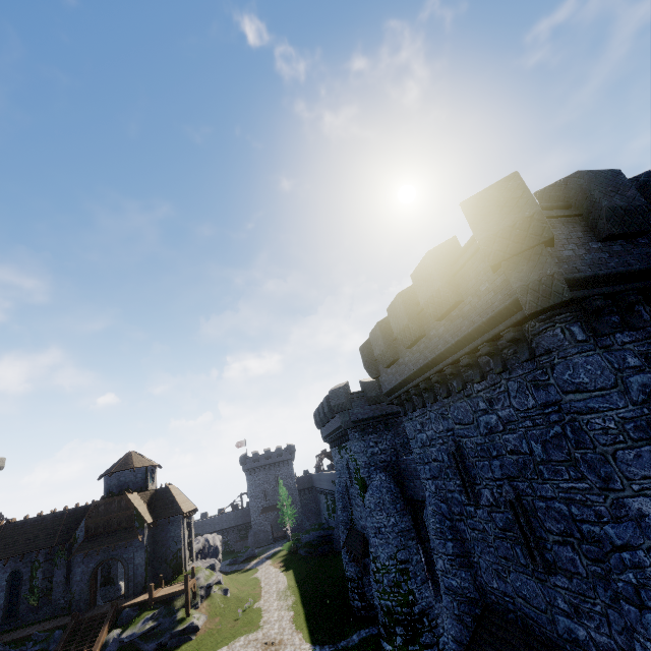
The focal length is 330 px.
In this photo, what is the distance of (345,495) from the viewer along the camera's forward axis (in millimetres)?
29797

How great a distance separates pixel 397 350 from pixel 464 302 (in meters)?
5.04

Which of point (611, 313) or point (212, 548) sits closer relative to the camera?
point (611, 313)

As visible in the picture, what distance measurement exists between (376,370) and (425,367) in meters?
4.62

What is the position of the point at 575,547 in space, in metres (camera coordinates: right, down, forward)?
(5.72, 5.09, 7.46)

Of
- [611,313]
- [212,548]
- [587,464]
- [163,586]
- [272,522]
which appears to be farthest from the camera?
[272,522]

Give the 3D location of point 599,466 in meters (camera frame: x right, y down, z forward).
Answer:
(5.60, 2.88, 6.65)

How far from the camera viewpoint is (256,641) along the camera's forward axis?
25.7 metres

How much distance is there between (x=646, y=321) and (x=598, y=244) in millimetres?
2091

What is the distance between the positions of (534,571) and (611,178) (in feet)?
33.9

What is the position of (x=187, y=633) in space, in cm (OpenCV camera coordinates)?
(-1187, 2650, 2803)

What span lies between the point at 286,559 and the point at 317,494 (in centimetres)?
2158

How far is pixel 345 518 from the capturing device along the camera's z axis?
1165 inches

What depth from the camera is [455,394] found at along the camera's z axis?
36.6ft

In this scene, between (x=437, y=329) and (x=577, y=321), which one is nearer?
(x=577, y=321)

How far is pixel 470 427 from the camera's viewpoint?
10.6m

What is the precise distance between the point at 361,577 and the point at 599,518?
2683 centimetres

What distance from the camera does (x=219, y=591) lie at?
34.6 m

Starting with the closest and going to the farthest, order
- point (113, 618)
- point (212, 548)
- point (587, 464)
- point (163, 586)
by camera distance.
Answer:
point (587, 464)
point (113, 618)
point (163, 586)
point (212, 548)

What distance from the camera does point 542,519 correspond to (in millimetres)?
8250

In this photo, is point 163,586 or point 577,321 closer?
point 577,321

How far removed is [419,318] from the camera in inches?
462

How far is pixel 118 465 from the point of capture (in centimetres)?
3838
